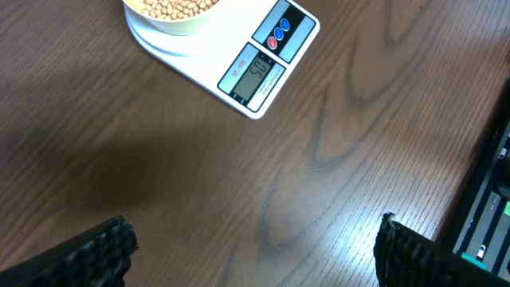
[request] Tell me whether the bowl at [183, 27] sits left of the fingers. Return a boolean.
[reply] true
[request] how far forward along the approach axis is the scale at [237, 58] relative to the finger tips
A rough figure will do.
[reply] 243 millimetres
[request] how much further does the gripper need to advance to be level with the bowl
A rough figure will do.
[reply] 216 millimetres
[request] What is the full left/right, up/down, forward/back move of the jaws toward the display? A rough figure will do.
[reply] left: 4 millimetres, up: 10 millimetres, forward: 234 millimetres
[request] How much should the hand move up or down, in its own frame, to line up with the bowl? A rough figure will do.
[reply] up: 63 millimetres
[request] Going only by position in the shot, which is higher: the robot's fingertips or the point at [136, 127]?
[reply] the point at [136, 127]
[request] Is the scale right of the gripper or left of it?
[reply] left
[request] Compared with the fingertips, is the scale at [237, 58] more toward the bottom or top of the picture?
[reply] top
